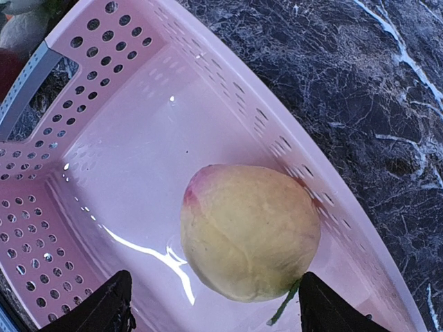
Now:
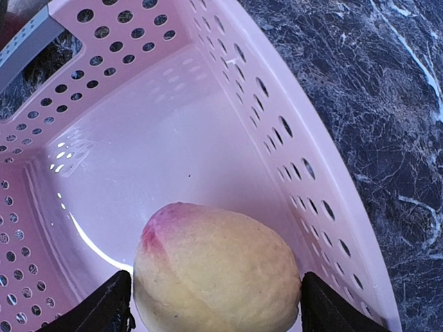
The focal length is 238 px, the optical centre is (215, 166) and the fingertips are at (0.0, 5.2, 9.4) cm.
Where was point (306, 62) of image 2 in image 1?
[266, 37]
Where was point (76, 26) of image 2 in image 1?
[71, 51]
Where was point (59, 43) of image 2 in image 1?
[54, 68]
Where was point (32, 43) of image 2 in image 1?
[39, 73]
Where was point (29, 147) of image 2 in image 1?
[48, 161]
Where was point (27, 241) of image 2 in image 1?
[60, 242]
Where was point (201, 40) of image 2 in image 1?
[173, 40]
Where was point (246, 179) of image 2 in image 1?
[234, 144]
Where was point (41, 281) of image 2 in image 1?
[78, 274]
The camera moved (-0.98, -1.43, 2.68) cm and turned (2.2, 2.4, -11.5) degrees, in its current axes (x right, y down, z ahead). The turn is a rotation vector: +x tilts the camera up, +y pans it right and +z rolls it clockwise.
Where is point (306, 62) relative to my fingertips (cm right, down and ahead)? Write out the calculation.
Match in image 1: (266, 37)
Lens distortion: noticeable, but triangulation still works here
Corrected for the turn = (266, 37) rotated by (-2.2, -2.4, 11.5) degrees = (278, 61)
Shift in x = 278 - 306 = -28 px
Pixels from centre = 278 - 215 = 63 px
Depth = (focal length · move right - pixels from centre · move ahead) / shift = (238 · (-0.98) - 63 · 2.68) / (-28) = (-233.24 - 168.84) / (-28) = -402.08 / (-28) = 14.4 cm
Right of the camera ≈ 6.3 cm
Down from the camera ≈ -7.1 cm
Offset = (right, down, depth) - fingertips = (6.3, -7.1, 14.4) - (0.0, 5.2, 9.4) = (6.3, -12.3, 5.0) cm
Between the fingers? no
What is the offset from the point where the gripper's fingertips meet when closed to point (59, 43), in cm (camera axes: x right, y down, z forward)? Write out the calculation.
Match in image 1: (54, 68)
Lens distortion: too large to triangulate
Depth by eye ≈ 17.0 cm
Right of the camera ≈ -14.7 cm
Down from the camera ≈ -11.6 cm
Offset = (right, down, depth) - fingertips = (-14.7, -11.6, 17.0) - (0.0, 5.2, 9.4) = (-14.7, -16.8, 7.6) cm
Between the fingers? no
